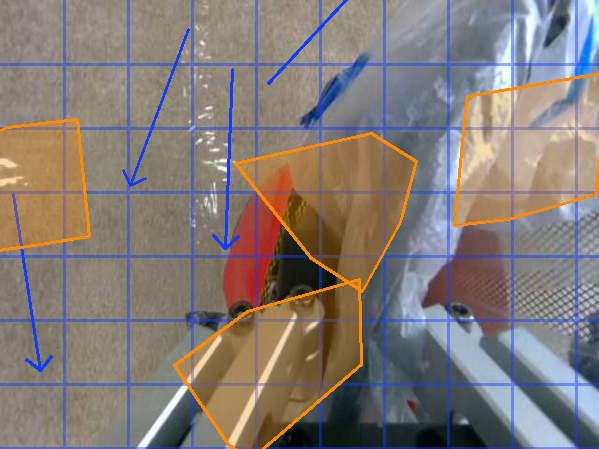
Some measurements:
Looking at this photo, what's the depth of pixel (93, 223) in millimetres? 367
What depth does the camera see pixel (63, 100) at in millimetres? 362
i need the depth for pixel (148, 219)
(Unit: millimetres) 390
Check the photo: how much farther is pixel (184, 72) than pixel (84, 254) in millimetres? 57
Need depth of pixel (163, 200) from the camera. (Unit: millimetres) 397
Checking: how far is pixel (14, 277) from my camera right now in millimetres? 335
